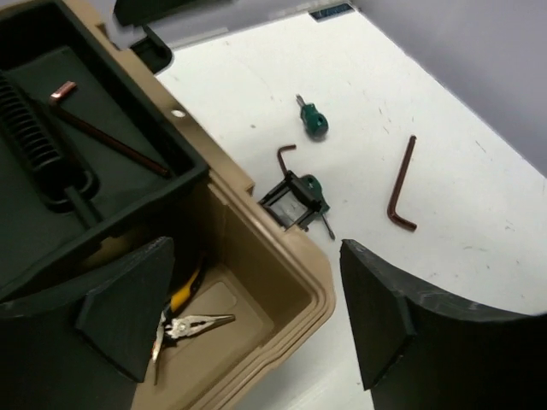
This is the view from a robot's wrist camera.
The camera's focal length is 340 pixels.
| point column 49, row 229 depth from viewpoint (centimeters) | 29.0 |
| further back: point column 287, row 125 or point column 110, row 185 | point column 287, row 125 |
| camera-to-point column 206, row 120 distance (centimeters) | 53.5 |
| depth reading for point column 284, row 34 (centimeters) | 66.5 |
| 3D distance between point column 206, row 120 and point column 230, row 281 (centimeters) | 26.5 |
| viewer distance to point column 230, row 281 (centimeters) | 41.3 |
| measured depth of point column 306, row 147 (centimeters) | 53.5 |
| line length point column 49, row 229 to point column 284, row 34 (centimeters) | 56.8 |
